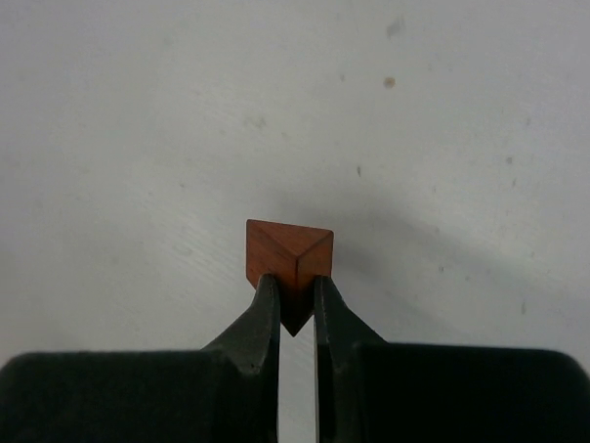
Say how far the spot at pixel [200, 232] is from the spot at pixel [365, 278].
[a] 9.2 centimeters [b] 14.5 centimeters
[a]
Compute the norm of the vector from the spot at pixel [119, 29] to the spot at pixel [260, 275].
[a] 16.7 centimeters [b] 25.2 centimeters
[a]
In terms of distance from the camera, does the spot at pixel [260, 275] exceed the spot at pixel [304, 112]?
[a] No [b] Yes
[a]
How far are the spot at pixel [304, 112] and the spot at pixel [186, 342] from each other?
[a] 27.8 centimeters [b] 54.9 centimeters [c] 108.6 centimeters [d] 14.0 centimeters
[d]
how about the spot at pixel [119, 29], is it farther than 9.8 centimeters from the camera
[a] No [b] Yes
[b]
Can you tell how far the spot at pixel [200, 232] is from the camera?
[a] 21.1 centimeters [b] 34.5 centimeters [c] 56.6 centimeters
[a]
